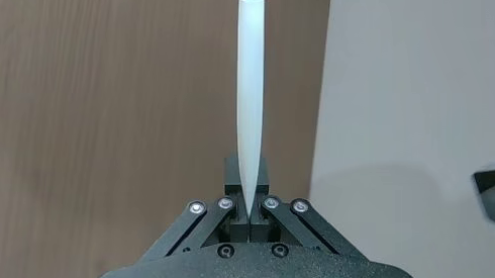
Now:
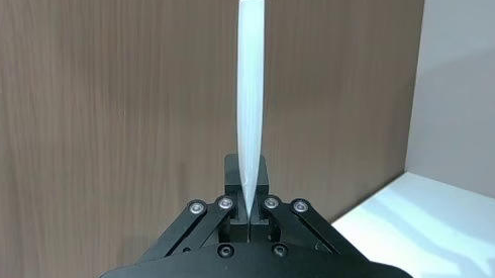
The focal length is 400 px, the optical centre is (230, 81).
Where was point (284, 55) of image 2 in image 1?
[186, 170]
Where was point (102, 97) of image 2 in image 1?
[38, 202]
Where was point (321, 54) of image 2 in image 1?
[217, 168]
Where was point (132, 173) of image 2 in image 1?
[51, 264]
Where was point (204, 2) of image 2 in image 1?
[126, 131]
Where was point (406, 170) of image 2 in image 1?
hidden
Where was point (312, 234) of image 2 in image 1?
on the gripper
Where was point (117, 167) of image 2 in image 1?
[40, 259]
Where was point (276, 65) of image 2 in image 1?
[179, 178]
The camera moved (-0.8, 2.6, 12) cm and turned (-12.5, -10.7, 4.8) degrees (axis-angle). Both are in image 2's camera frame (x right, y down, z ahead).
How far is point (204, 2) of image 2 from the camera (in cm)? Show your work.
Same point in image 1: (126, 131)
Lens distortion: small
Without the rotation = (126, 131) rotated by (12.5, 10.7, -4.8) degrees = (204, 48)
Parallax in y = 48 - 2 = 46 px
Pixels from centre = 48 - 81 = -33 px
Depth = (focal length * move down - pixels from centre * move ahead) / parallax = (400 * 2.6 - (-33) * 12) / 46 = (1040 - (-396)) / 46 = 1436 / 46 = 31.2 cm
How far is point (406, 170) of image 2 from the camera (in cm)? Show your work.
Same point in image 1: hidden, so can't triangulate
Depth ≈ 71.9 cm
